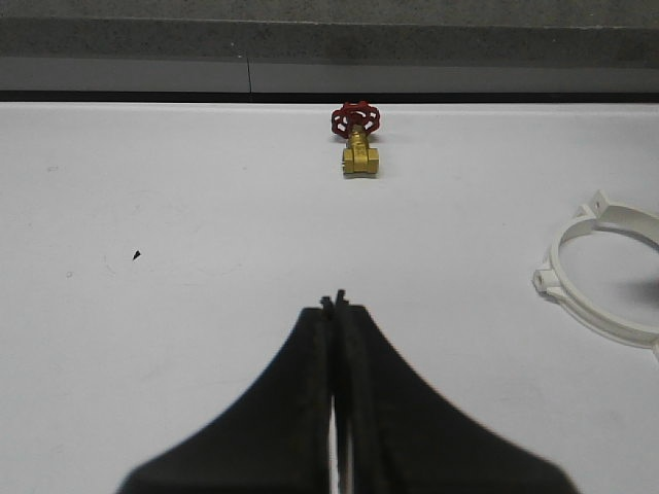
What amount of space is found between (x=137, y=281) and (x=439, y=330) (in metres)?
0.237

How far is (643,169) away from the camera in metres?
0.523

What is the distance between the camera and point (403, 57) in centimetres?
54.6

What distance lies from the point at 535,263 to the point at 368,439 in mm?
396

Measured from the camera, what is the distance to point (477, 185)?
496mm

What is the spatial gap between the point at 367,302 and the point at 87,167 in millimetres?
305

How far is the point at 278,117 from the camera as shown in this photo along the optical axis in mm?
562

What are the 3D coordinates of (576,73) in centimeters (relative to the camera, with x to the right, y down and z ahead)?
(28.3, -17.3, 58.7)

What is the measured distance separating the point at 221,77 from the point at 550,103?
0.389 metres

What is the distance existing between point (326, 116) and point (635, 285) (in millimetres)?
341

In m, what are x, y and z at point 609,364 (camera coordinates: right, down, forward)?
(0.199, 0.101, 0.363)

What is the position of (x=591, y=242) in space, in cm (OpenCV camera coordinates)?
(23.0, 1.6, 44.9)

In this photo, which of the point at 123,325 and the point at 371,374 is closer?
the point at 371,374

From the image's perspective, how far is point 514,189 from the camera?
494 millimetres

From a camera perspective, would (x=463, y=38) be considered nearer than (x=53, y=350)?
No

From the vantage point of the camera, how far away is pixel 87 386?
339mm

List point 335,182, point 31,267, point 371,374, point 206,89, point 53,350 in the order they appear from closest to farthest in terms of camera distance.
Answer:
point 371,374 < point 53,350 < point 31,267 < point 335,182 < point 206,89

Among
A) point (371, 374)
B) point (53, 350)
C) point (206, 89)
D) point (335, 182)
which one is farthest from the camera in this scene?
point (206, 89)

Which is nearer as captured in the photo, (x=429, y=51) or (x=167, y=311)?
(x=167, y=311)

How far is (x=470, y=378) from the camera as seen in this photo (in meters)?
0.353

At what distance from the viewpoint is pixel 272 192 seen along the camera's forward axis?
479 millimetres

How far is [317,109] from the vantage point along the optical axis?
0.578m

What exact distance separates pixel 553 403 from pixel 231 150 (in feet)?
1.198
